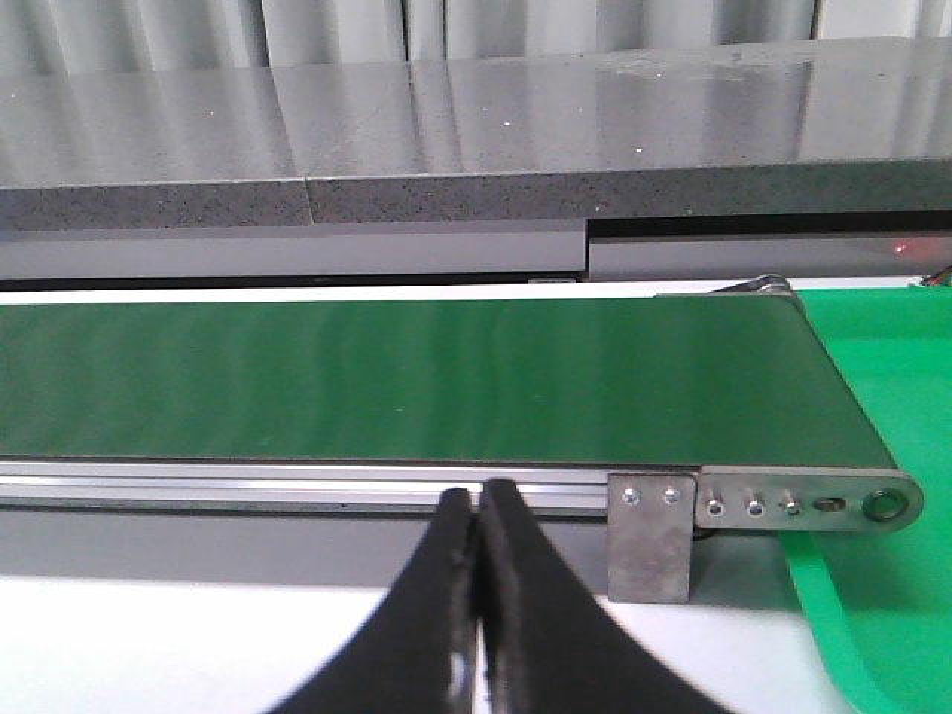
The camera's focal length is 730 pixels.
[request] Which side of the gripper, from the camera's view, would an incorrect description put the bolted metal end bracket seen at (x=649, y=505) on, right or left?
[reply] left
[request] Would a rightward sideways sweep of the gripper, in the camera's view, be the direction that could clip the bolted metal end bracket seen at (x=649, y=505)?
[reply] yes
